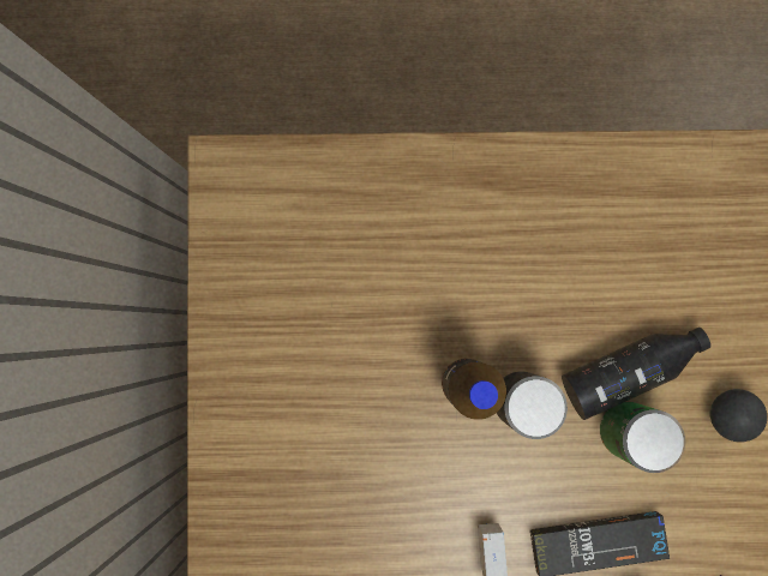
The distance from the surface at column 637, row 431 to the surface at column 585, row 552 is 18.8 cm.
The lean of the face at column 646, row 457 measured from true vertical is 90°.
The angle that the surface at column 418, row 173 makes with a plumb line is 90°.
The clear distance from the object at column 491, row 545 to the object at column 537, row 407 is 12.5 cm.
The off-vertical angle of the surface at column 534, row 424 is 90°.
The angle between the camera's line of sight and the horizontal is 87°.
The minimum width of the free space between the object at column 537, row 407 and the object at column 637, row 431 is 7.0 cm.
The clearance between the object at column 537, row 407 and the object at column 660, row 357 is 2.1 cm.
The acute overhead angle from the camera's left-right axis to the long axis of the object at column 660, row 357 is 24°.
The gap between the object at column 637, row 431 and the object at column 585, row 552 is 7.2 cm.
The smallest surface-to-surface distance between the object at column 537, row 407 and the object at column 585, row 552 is 13.1 cm.
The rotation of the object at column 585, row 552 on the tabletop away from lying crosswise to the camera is 8°.
